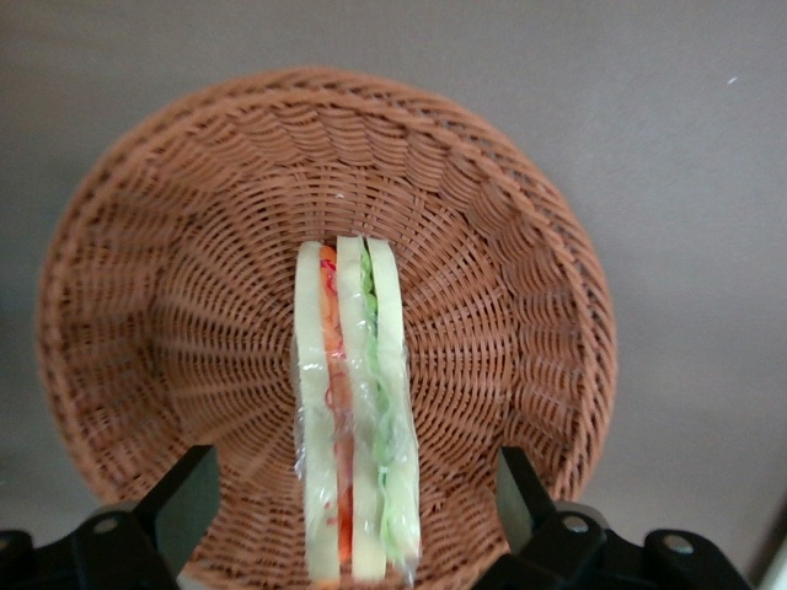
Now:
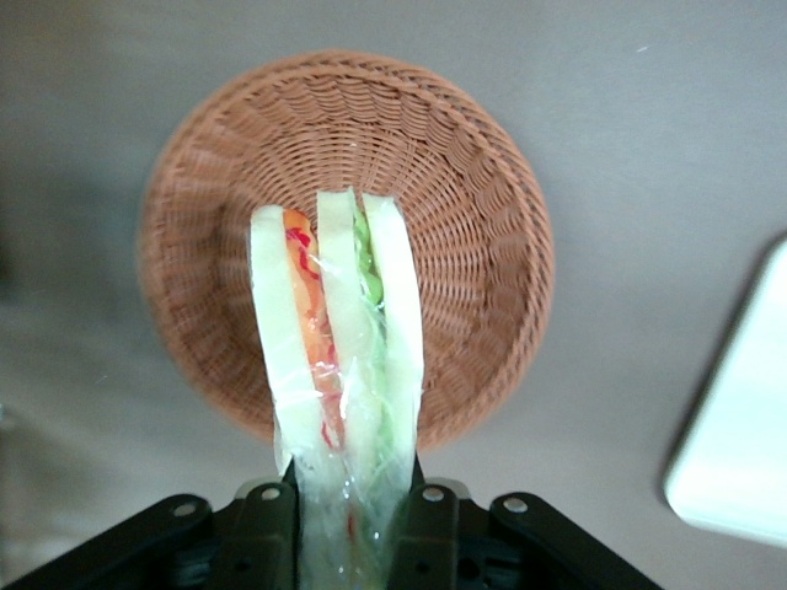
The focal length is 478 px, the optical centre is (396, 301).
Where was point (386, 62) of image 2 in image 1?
[390, 87]
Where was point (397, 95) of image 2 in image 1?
[404, 133]
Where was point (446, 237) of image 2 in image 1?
[463, 322]
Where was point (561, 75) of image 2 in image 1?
[621, 111]
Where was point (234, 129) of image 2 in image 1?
[173, 172]
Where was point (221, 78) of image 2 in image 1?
[164, 100]
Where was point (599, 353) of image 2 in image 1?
[656, 469]
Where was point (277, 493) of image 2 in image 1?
on the gripper
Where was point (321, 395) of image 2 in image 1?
moved
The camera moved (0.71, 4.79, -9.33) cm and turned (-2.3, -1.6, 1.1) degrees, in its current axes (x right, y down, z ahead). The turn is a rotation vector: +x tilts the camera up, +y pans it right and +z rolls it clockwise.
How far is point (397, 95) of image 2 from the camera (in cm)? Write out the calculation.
Match in image 1: (404, 133)
Lens distortion: small
Without the rotation = (404, 133) rotated by (2.3, 1.6, -1.1) degrees = (414, 111)
Parallax in x = 414 - 397 = 17 px
Pixels from centre = 414 - 396 = 18 px
Depth = (focal length * move right - pixels from centre * move ahead) / parallax = (478 * 0.71 - 18 * (-9.33)) / 17 = (339.38 - (-167.94)) / 17 = 507.32 / 17 = 29.8 cm
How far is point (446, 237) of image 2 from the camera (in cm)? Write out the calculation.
Match in image 1: (463, 322)
Lens distortion: small
Without the rotation = (463, 322) rotated by (2.3, 1.6, -1.1) degrees = (477, 301)
Parallax in y = 301 - 237 = 64 px
Pixels from centre = 301 - 301 = 0 px
Depth = (focal length * move down - pixels from centre * move ahead) / parallax = (478 * 4.79 - 0 * (-9.33)) / 64 = (2289.62 - 0) / 64 = 2289.62 / 64 = 35.8 cm
